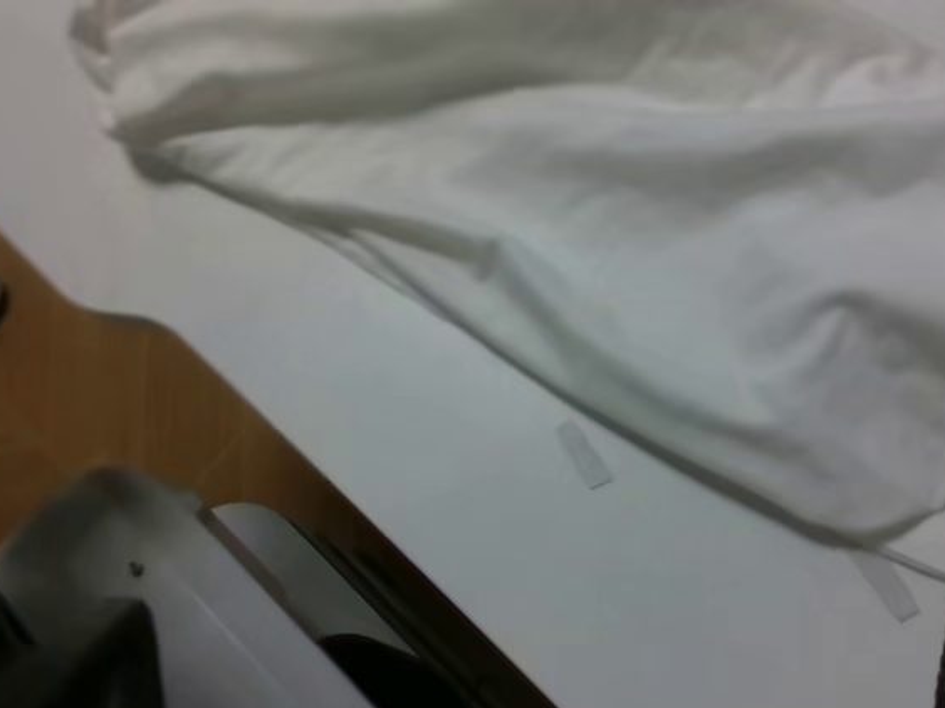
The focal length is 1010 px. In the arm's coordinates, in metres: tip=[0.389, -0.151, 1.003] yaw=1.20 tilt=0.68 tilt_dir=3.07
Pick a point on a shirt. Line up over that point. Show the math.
Shirt: pixel (682, 218)
Where the gripper would land: (691, 673)
Gap right in the picture ≈ 0.005 m
Gap up in the picture ≈ 0.179 m
Picture right, in the arm's axes = (cos(yaw), sin(yaw)) = (cos(1.20), sin(1.20)) = (0.362, 0.932)
Picture up, in the arm's axes = (-sin(yaw), cos(yaw)) = (-0.932, 0.362)
Move = gap right × picture right + gap up × picture up = 0.005 × (0.362, 0.932) + 0.179 × (-0.932, 0.362) = (-0.165, 0.069) m
Target = tip + move = (0.389, -0.151) + (-0.165, 0.069) = (0.224, -0.082) m
Length of the move = √((-0.165)² + 0.069²) = 0.179 m
Lined up before the move (within 0.02 m)? 0.179 ≥ 0.02, so no
